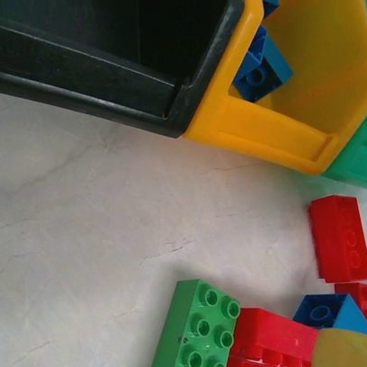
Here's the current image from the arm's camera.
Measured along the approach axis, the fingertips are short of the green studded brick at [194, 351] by 5.6 cm.
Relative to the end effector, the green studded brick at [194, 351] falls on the right.
